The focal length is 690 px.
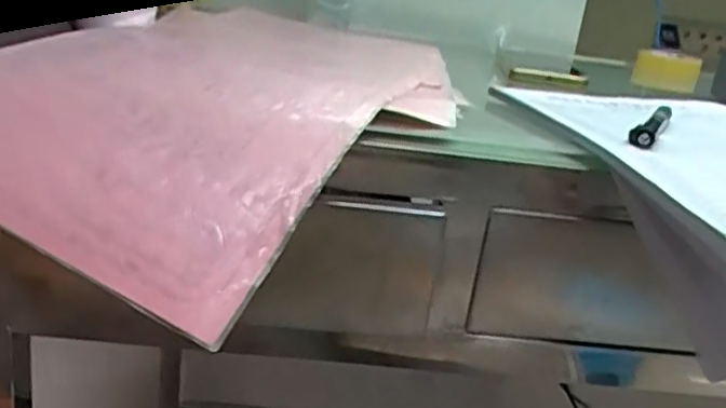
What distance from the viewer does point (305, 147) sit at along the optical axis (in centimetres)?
37.4

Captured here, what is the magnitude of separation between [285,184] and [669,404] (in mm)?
1125

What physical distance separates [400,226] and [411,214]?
0.034 feet

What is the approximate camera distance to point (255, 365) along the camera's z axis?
1037 millimetres

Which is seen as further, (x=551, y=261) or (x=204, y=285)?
(x=551, y=261)

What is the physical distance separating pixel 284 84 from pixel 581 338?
24.8 cm

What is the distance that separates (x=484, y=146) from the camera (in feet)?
1.365

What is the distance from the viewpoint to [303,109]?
0.393 metres

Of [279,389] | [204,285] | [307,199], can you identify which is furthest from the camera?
[279,389]

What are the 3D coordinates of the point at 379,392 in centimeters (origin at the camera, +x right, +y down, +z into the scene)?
(2.7, 30.2, 111.3)

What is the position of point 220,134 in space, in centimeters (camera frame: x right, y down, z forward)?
(-7.5, -3.7, 36.5)

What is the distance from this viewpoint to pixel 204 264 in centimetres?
32.7

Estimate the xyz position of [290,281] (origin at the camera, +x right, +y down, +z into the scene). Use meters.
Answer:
(-0.047, 0.050, 0.449)

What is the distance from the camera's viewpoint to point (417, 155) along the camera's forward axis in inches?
16.18

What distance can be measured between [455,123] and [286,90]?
4.26 inches

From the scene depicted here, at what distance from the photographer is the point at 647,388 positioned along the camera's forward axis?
122.5 centimetres

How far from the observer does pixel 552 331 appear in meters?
0.445

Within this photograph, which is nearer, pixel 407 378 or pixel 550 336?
pixel 550 336

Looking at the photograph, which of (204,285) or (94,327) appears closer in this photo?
(204,285)

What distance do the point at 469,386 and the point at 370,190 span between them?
82.6cm

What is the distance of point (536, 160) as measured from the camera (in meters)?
0.421

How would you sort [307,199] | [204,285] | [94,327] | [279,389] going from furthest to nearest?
[279,389] > [94,327] > [307,199] > [204,285]

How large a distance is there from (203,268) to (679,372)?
3.696ft
